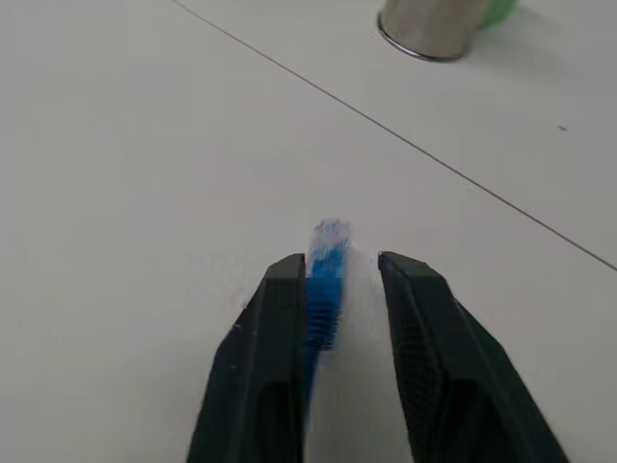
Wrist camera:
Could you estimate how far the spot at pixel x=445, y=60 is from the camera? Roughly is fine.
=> 23 cm
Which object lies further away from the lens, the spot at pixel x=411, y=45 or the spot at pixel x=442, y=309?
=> the spot at pixel x=411, y=45
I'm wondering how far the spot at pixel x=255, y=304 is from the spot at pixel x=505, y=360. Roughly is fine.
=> 5 cm
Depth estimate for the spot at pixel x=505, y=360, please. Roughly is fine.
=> 6 cm
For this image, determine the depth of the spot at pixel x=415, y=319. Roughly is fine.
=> 7 cm
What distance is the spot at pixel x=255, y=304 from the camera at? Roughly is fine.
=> 7 cm
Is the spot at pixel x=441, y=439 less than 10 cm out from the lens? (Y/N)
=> Y
